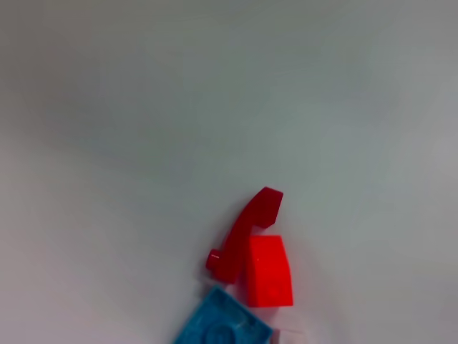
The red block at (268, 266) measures 0.019m across.
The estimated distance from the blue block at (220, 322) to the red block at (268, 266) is 0.031m.
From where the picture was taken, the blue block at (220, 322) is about 0.189m away.
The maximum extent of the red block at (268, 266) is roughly 0.031m.
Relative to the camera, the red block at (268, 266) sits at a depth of 0.192m.
